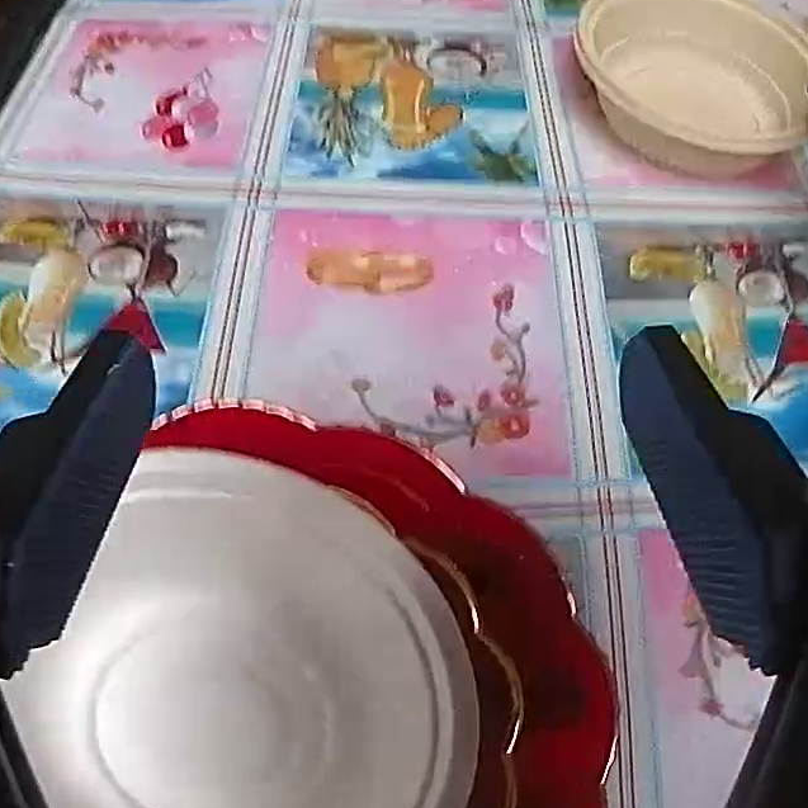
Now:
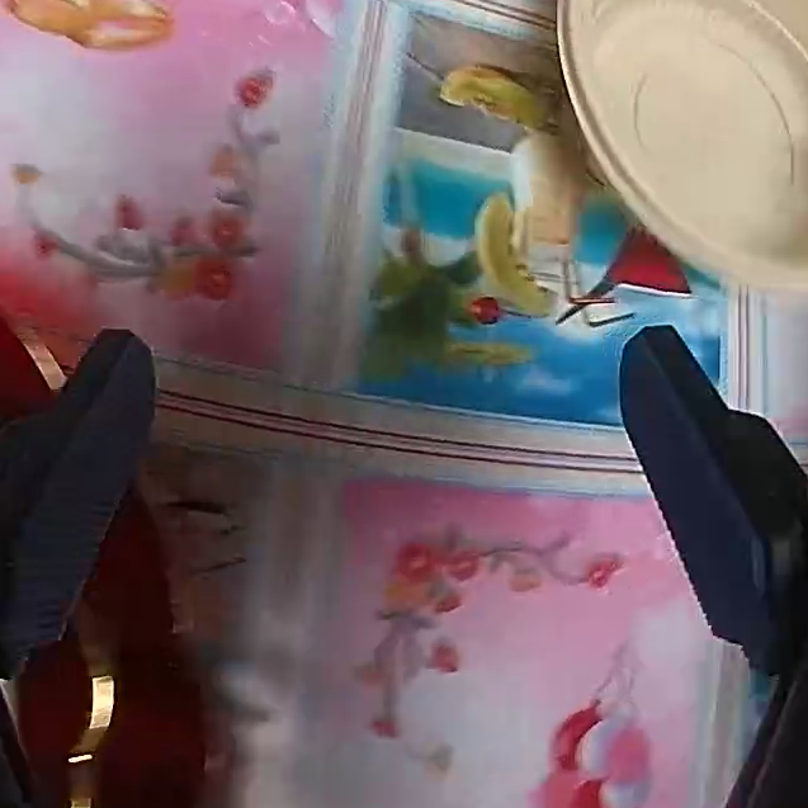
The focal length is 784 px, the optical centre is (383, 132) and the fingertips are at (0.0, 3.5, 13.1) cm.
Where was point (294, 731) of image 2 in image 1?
[647, 722]
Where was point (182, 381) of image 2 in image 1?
[509, 495]
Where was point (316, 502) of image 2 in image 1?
[620, 556]
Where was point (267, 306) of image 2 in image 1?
[554, 435]
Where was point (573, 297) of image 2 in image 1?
[759, 382]
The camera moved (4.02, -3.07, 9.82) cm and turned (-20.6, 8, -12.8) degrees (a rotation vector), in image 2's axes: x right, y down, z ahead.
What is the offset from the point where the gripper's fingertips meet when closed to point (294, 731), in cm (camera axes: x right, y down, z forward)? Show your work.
Same point in image 1: (647, 722)
Lens distortion: too large to triangulate
Depth ≈ 15.7 cm
Right of the camera ≈ -2.3 cm
Down from the camera ≈ 15.4 cm
From the fingertips = (right, down, depth) - fingertips = (-2.3, 15.4, 15.7) - (0.0, 3.5, 13.1) = (-2.3, 11.9, 2.6) cm
Would closing now pinch that exact spot? no
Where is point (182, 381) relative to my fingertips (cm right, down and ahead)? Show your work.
Same point in image 1: (509, 495)
Lens distortion: too large to triangulate
Depth ≈ 19.3 cm
Right of the camera ≈ -5.3 cm
Down from the camera ≈ 6.5 cm
From the fingertips = (right, down, depth) - fingertips = (-5.3, 6.5, 19.3) - (0.0, 3.5, 13.1) = (-5.3, 3.0, 6.2) cm
Would closing now pinch that exact spot? no
